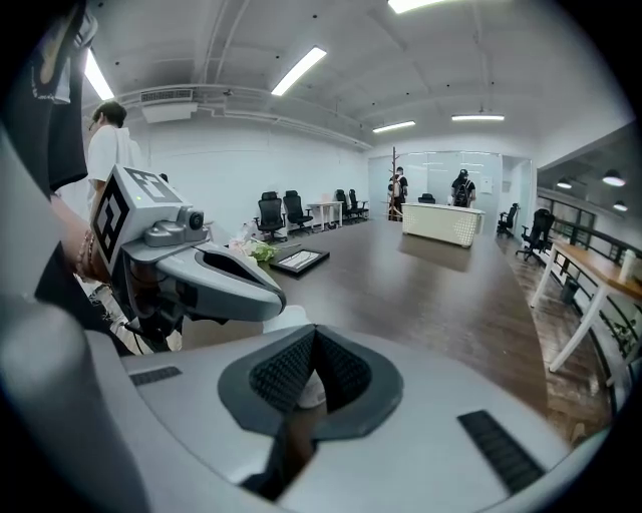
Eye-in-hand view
1. Find the depth of the point at (371, 179). In m, please.
5.18
2. Find the depth of the point at (271, 298). In m, please.
0.12
3. Find the depth of the point at (291, 156). In m, please.
3.54
4. Find the depth of the point at (387, 148). In m, please.
4.43
